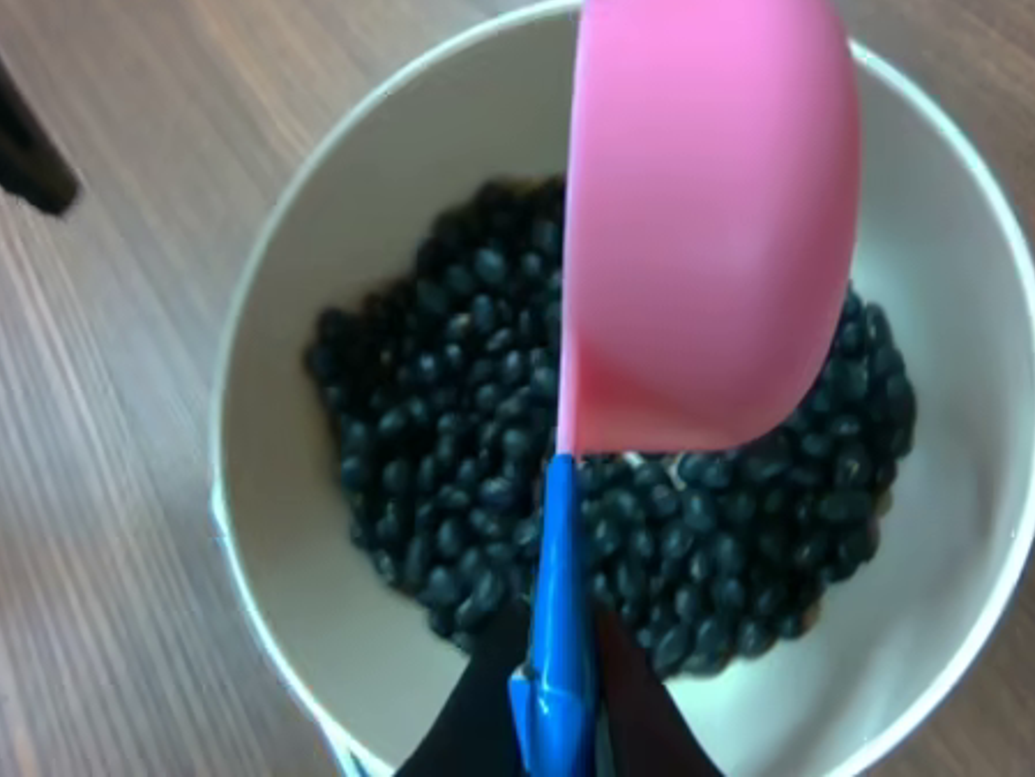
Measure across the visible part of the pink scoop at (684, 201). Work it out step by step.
True span ≈ 3.9 cm
Endpoints: (567, 197), (855, 209)
Apparent span = √((855 − 567)² + (209 − 197)²) = 288 px
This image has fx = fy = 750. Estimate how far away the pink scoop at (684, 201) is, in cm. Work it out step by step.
Depth = focal length × true span ÷ apparent span = 750 × 3.9 ÷ 288 = 10.2 cm
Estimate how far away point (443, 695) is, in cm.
16.3
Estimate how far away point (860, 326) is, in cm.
17.7
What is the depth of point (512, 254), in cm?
20.7
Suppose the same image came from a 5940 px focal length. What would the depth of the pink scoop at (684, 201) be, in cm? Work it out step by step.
Depth = focal length × true span ÷ apparent span = 5940 × 3.9 ÷ 288 = 80.4 cm
